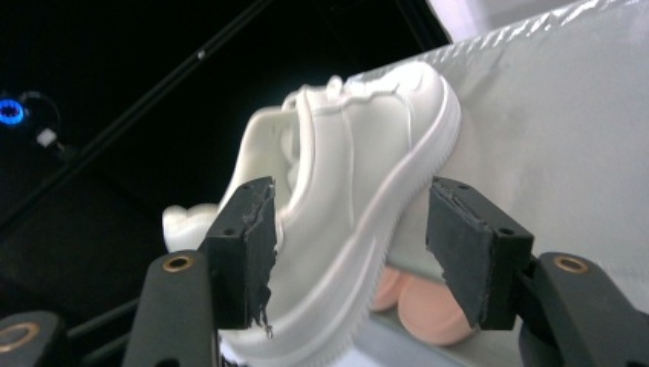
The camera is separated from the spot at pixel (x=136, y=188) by 112.5 centimeters.
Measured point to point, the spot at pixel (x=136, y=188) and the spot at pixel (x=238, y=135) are 39.2 centimeters apart.
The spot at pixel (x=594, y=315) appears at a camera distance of 5.4 centimeters.
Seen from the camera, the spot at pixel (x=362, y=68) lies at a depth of 137.0 centimeters.
